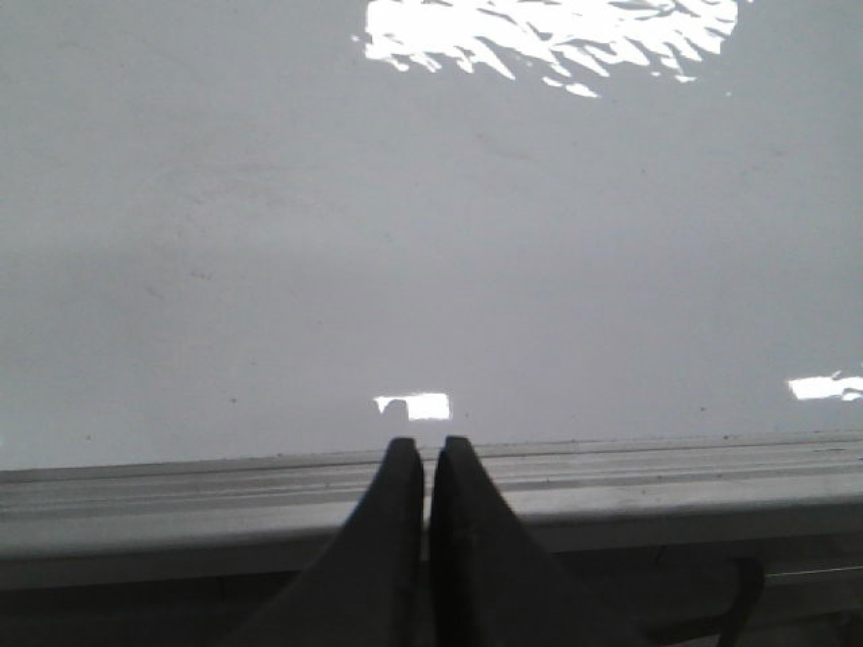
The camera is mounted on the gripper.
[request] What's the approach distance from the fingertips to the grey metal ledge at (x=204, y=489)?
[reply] 0.039m
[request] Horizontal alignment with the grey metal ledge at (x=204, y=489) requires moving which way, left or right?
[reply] Left
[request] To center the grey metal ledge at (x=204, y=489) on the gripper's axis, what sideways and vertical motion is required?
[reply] 0.054m to the left; 0.029m down
